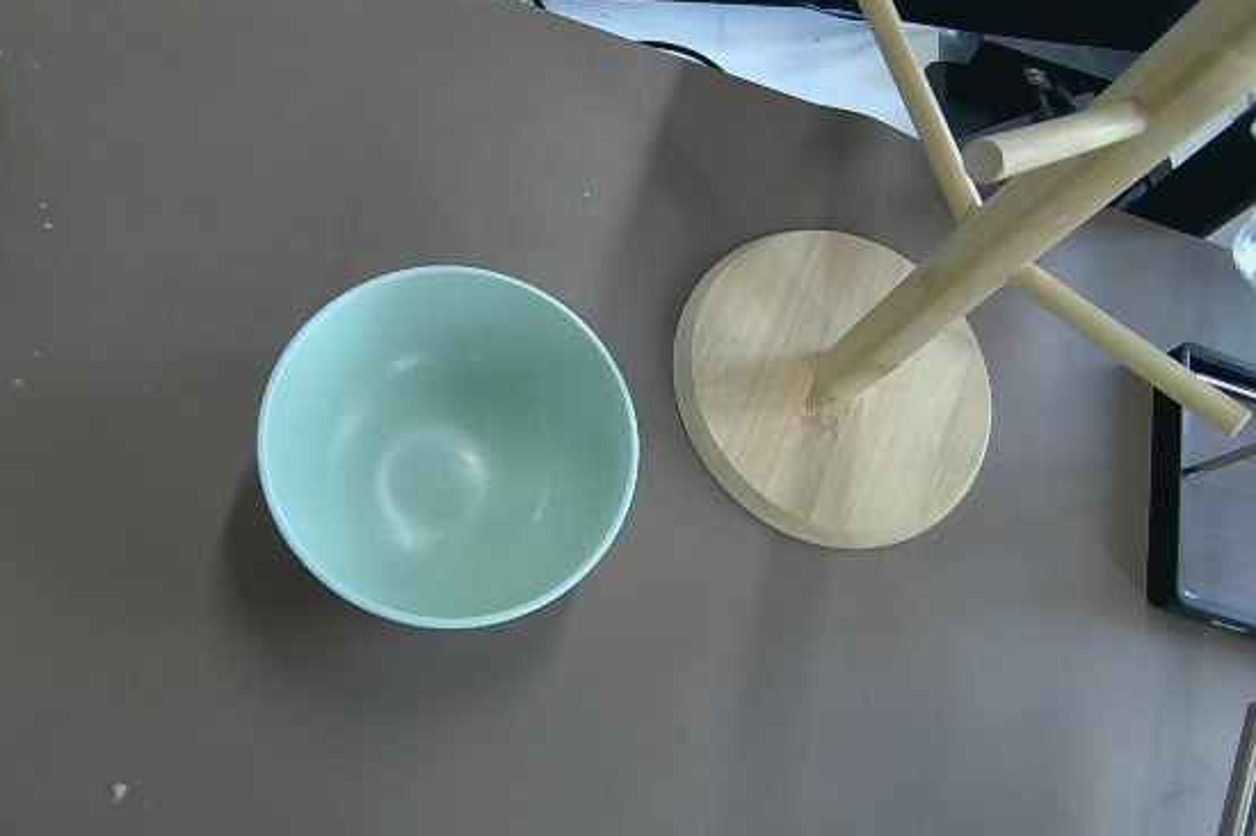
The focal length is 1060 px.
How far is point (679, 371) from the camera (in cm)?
46.2
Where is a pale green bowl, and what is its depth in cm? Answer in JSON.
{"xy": [451, 446], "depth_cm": 41.9}
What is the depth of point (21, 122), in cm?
44.4
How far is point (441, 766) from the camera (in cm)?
38.7
